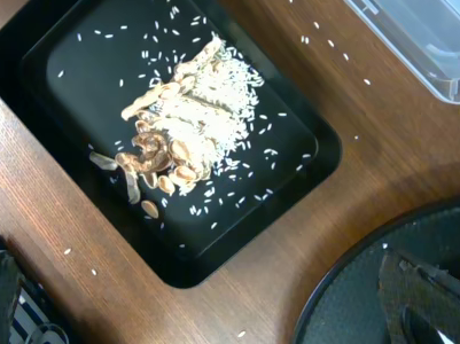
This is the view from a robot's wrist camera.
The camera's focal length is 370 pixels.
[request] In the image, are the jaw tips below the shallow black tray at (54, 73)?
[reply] yes
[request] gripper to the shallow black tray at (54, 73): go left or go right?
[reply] left
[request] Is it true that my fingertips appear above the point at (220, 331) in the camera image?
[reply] yes
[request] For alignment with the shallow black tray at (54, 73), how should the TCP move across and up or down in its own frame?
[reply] 137 millimeters left; 27 millimeters down
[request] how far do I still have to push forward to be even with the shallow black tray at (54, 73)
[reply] 268 millimeters
